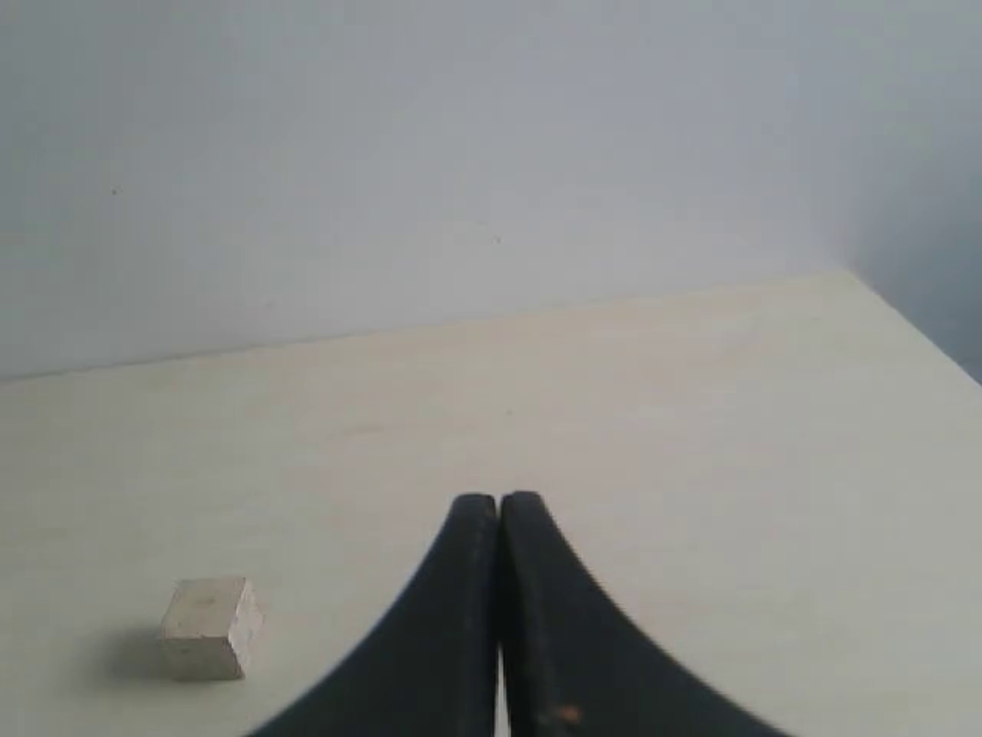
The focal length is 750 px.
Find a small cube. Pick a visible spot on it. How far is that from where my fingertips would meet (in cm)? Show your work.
Where the fingertips would meet: pixel (498, 551), depth ≈ 12.0 cm
Small cube: pixel (212, 621), depth ≈ 40.1 cm
Forward = object depth − fingertip depth = 40.1 − 12.0 = 28.1 cm
Right of the fingertips ≈ -14.7 cm
Down from the fingertips ≈ 11.5 cm
Distance = √(forward² + right² + down²) = √(28.1² + (-14.7)² + 11.5²) = 33.7 cm
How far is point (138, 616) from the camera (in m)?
0.451
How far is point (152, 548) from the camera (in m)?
0.495
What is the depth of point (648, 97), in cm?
60.0
